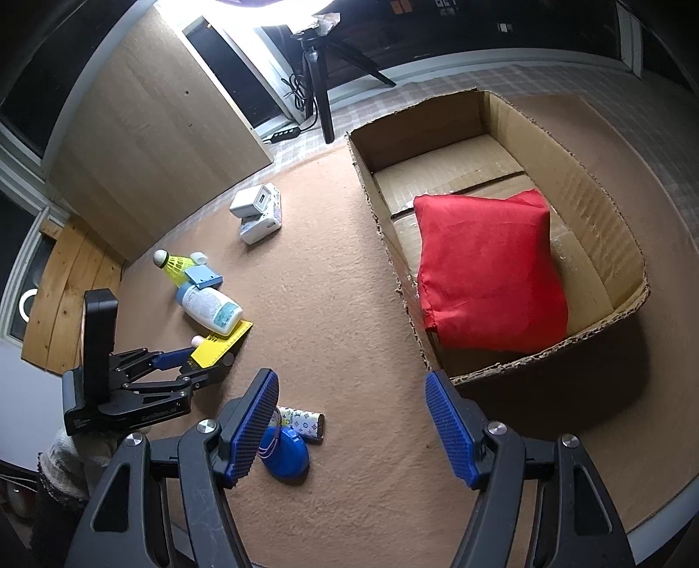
Which object lies further away from the lens, pixel (x=387, y=286) or pixel (x=521, y=419)? Tell me briefly.
Probably pixel (x=387, y=286).
Which object lies further away from the lens, pixel (x=271, y=156) or pixel (x=294, y=496)? Tell me briefly.
Probably pixel (x=271, y=156).
Which object lies further away from the lens, pixel (x=307, y=404) or pixel (x=311, y=84)? Tell me briefly.
Probably pixel (x=311, y=84).
What's the as-the-crow-flies distance from pixel (x=387, y=286) to pixel (x=293, y=177)? Tell me briefly.
24.1 cm or so.
How far is pixel (x=521, y=419) from pixel (x=307, y=404)? Tell me briefly.
17.5 cm or so.
Measure the straight-line distance from pixel (x=271, y=156) to pixel (x=311, y=84). Tell me briefly.
Close to 15.0 cm.
